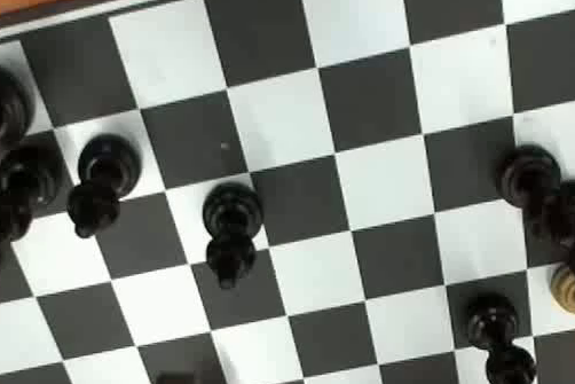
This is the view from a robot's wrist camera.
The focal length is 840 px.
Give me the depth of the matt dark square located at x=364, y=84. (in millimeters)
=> 360 mm
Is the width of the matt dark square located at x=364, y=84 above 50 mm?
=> No
